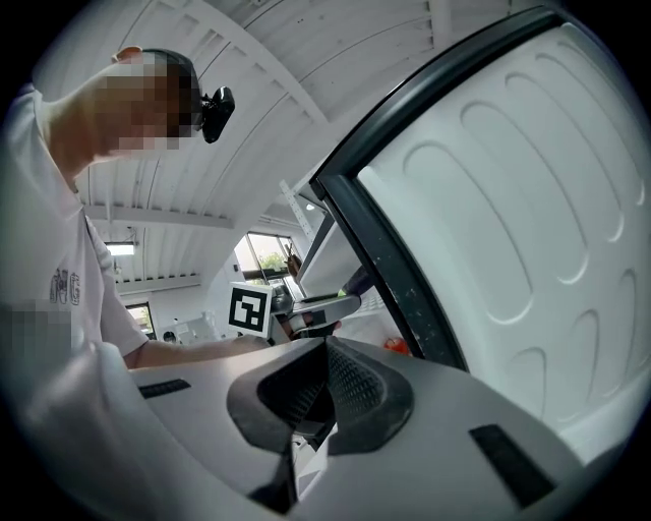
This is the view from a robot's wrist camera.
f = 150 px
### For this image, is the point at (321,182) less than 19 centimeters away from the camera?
yes

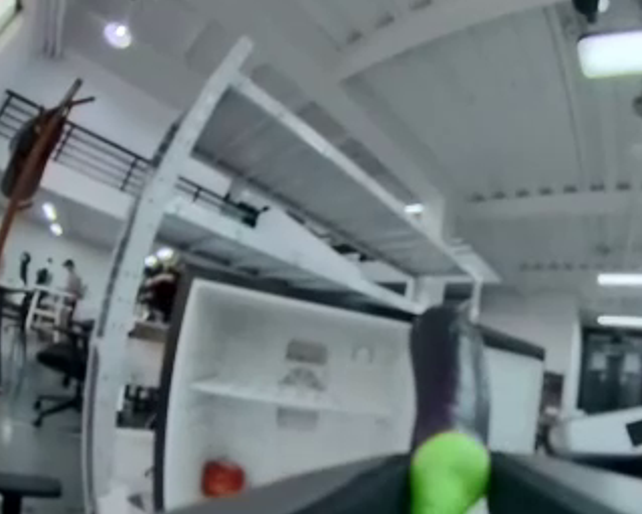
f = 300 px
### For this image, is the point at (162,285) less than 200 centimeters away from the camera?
no

